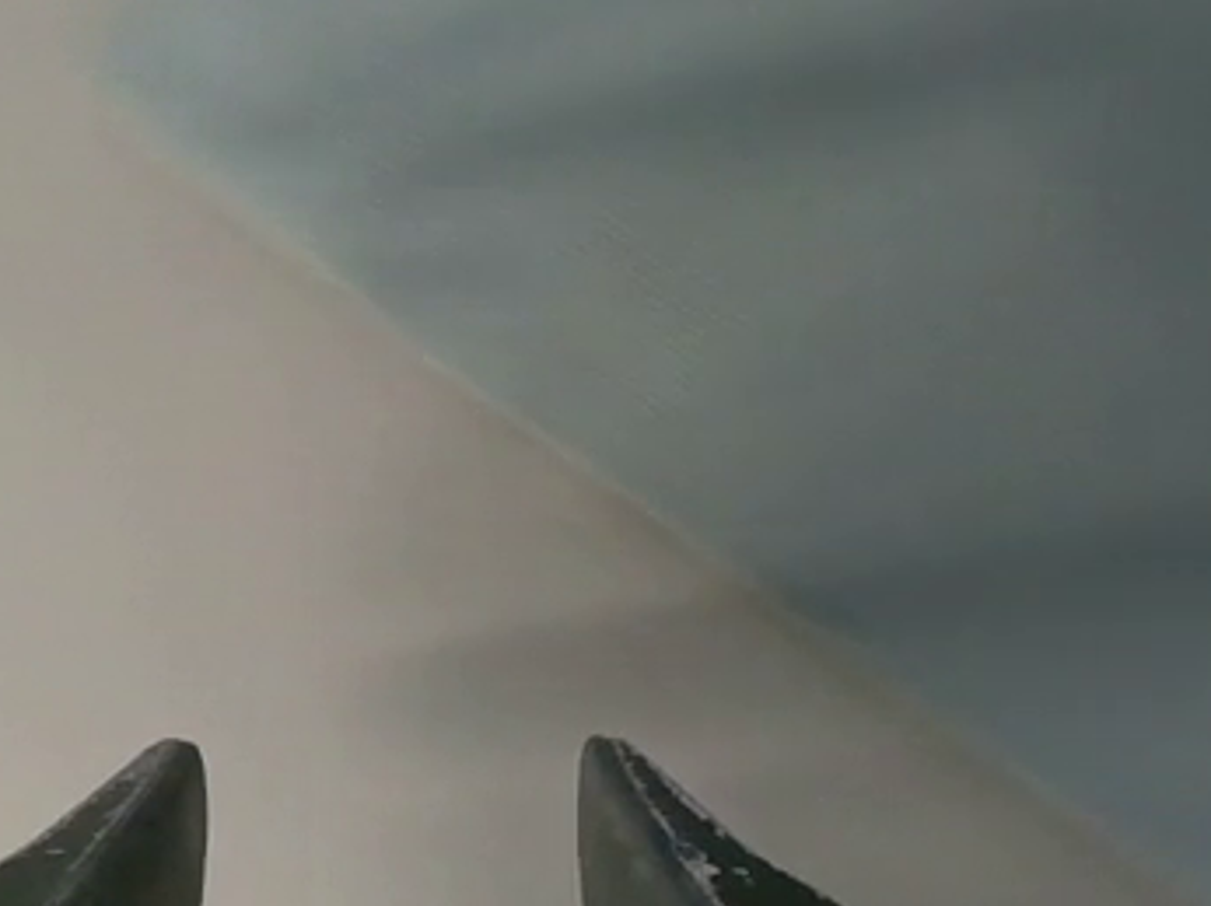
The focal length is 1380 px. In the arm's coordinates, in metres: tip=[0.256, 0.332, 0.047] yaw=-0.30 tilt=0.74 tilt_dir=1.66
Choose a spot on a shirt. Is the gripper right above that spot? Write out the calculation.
Shirt: at (985, 264)
Spot straight below the gripper: (475, 697)
Gap right in the picture ≈ 0.057 m
Gap up in the picture ≈ 0.055 m
Picture right, in the arm's axes = (cos(yaw), sin(yaw)) = (cos(-0.30), sin(-0.30)) = (0.955, -0.296)
Picture up, in the arm's axes = (-sin(yaw), cos(yaw)) = (0.296, 0.955)
Move = gap right * picture right + gap up * picture up = 0.057 * (0.955, -0.296) + 0.055 * (0.296, 0.955) = (0.071, 0.036) m
New position = tip + move = (0.256, 0.332) + (0.071, 0.036) = (0.327, 0.368) m
Length of the move = sqrt(0.071^2 + 0.036^2) = 0.080 m
Lined up (within 0.02 m)? 0.080 >= 0.02, so no
